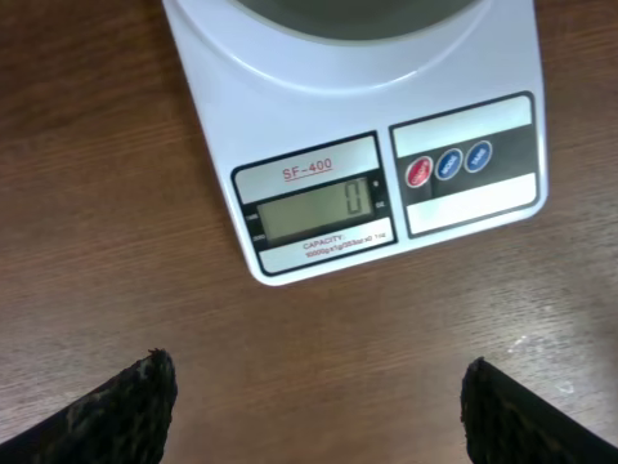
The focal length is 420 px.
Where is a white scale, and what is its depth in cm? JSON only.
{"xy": [370, 97], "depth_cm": 18.2}
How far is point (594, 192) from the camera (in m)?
0.224
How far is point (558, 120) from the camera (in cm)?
21.4
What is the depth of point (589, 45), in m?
0.207
